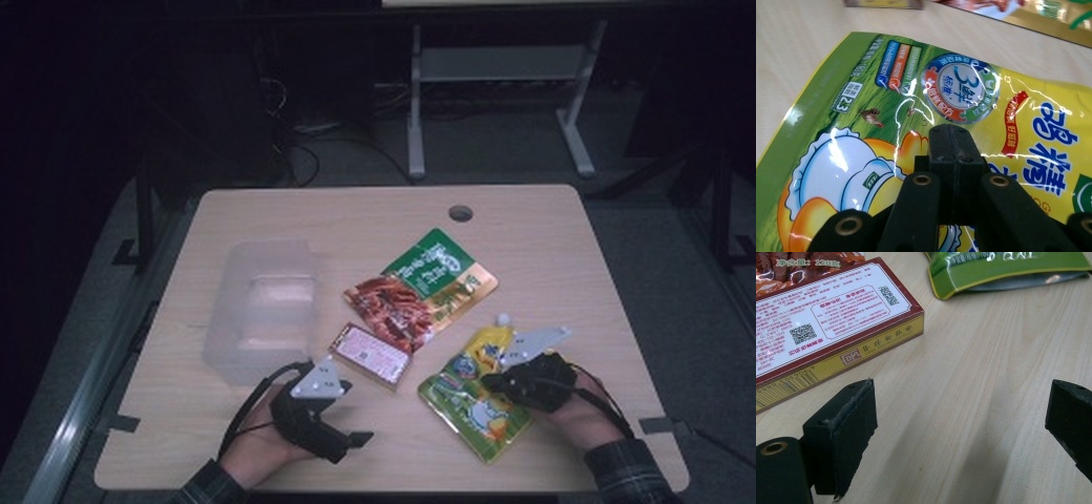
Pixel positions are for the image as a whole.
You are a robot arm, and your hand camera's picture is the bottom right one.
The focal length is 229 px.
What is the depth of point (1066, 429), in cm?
8.3
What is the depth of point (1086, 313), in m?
0.179
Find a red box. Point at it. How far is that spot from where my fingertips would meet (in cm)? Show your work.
Where the fingertips would meet: at (961, 393), depth ≈ 11.4 cm
Red box: at (798, 341), depth ≈ 12.1 cm
Ahead = object depth − fingertip depth = 12.1 − 11.4 = 0.7 cm
Right of the fingertips ≈ -8.6 cm
Down from the fingertips ≈ -2.7 cm
Total distance = √(ahead² + right² + down²) = √(0.7² + (-8.6)² + (-2.7)²) = 9.0 cm
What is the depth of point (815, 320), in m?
0.128
